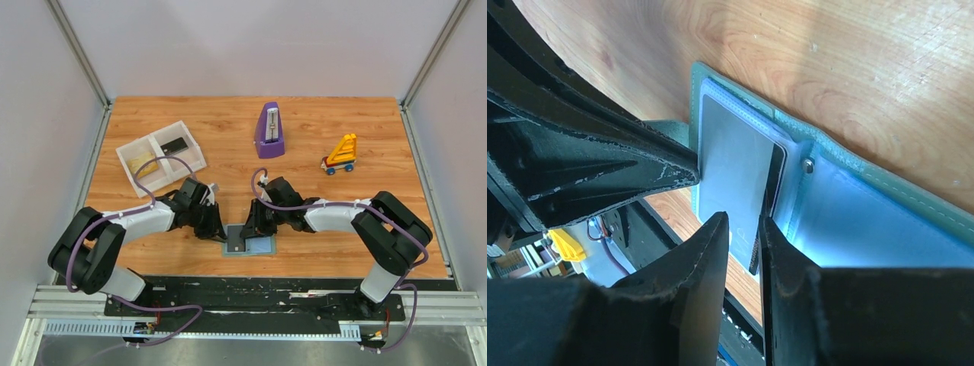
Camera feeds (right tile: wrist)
Input: does the top sleeve near (737, 164) exceed 12 cm in distance from the camera
Format: JSON
Output: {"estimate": true}
Input: Point (819, 105): more than 15 cm from the lens or not? Format: JSON
Output: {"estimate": false}
Input: Is the distance from the camera to point (882, 101) greater than the distance to point (547, 204)? Format: JSON
Output: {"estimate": false}
Input: What's the z-distance of point (778, 219) from the camera (cm)? Format: JSON
Output: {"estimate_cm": 14.7}
Input: Please report the distance between the lens and point (722, 102). (in cm) Format: JSON
Output: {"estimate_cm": 14.9}
Input: Would you say point (775, 158) sits under 7 cm away from the camera? Format: JSON
Output: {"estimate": false}
